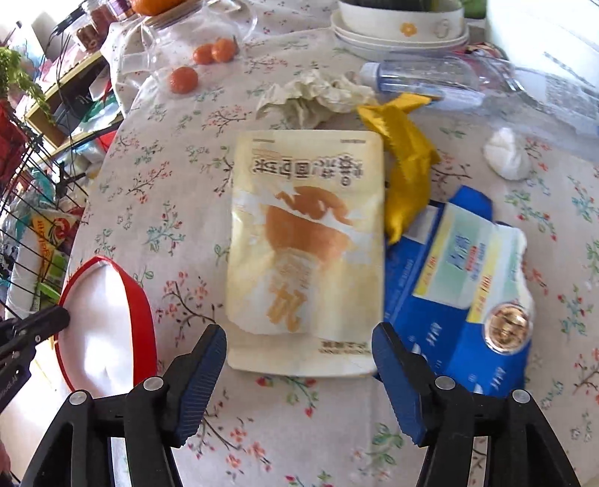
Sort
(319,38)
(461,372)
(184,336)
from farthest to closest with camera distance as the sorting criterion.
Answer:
(319,38)
(184,336)
(461,372)

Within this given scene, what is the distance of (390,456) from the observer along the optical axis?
0.109 meters

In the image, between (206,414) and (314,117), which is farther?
(314,117)

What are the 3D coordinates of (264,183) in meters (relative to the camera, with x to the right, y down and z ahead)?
(-0.022, -0.041, 0.159)

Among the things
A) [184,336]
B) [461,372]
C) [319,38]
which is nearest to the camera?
[461,372]

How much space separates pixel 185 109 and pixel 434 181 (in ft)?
1.106

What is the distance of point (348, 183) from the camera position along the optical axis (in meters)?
0.159

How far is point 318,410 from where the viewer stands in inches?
5.23

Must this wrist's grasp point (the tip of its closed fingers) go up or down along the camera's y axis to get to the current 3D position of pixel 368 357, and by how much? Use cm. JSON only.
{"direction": "down", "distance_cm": 3.0}

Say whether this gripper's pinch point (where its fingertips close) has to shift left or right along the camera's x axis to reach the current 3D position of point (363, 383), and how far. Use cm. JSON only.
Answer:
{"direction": "right", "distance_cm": 3.8}

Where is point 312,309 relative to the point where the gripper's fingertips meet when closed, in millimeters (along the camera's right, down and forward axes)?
(7, 0, 22)

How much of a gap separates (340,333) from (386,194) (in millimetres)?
94

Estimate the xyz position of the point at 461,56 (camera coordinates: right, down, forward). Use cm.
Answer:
(19.1, -22.6, 19.0)

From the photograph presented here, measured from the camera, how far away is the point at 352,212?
6.19 inches

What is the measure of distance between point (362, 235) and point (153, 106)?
0.426 m

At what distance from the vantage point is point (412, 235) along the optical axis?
0.167 meters

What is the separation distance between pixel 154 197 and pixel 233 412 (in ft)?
0.725

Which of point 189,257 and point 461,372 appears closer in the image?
point 461,372

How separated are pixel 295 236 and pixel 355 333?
0.227 ft

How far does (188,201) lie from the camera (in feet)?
0.735

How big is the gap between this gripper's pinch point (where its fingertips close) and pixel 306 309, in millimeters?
22

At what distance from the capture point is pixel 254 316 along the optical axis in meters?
0.150

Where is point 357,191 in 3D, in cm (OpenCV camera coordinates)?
(3.8, -3.7, 15.8)

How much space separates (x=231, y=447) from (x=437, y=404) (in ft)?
0.456

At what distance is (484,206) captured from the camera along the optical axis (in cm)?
16.2

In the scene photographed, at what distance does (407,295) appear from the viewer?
0.495 feet

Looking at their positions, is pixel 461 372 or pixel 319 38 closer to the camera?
pixel 461 372
